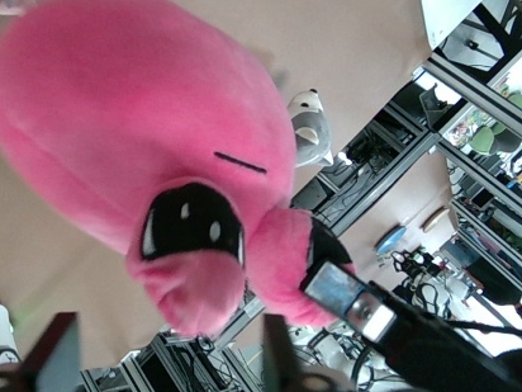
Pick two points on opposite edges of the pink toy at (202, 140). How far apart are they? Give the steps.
True size ≈ 16.2 cm
Endpoints: (103, 241), (267, 75)
Apparent size = sqrt((267 - 103)^2 + (241 - 75)^2) = 233 px
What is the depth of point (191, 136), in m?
0.310
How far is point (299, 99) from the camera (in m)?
0.856
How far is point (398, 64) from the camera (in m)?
1.168
